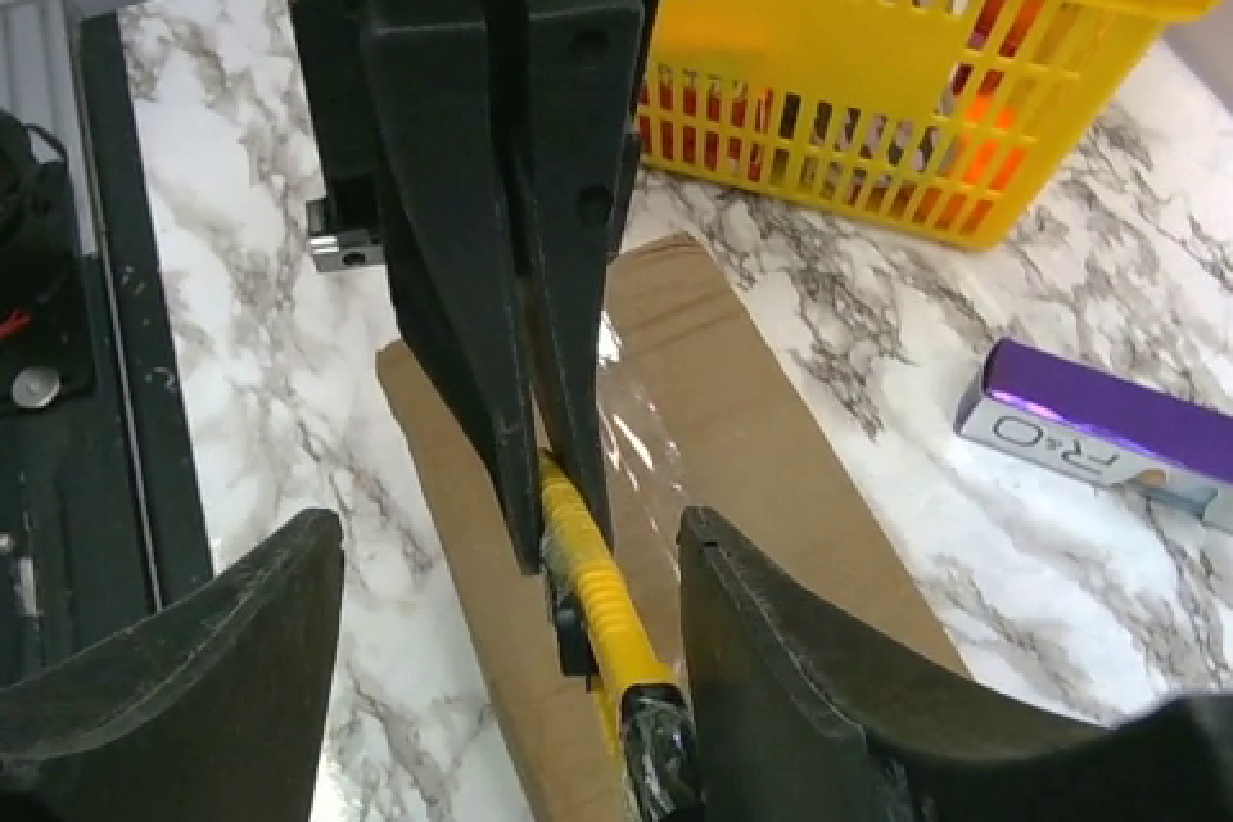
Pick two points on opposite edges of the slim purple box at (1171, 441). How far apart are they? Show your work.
Physical span ≈ 5.6 cm
Endpoints: (1151, 500), (1185, 403)
Span in the image = √((1185 − 1151)² + (500 − 403)²) = 103 px
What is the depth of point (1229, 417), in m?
0.51
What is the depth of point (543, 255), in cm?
20.3
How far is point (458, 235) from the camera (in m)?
0.20
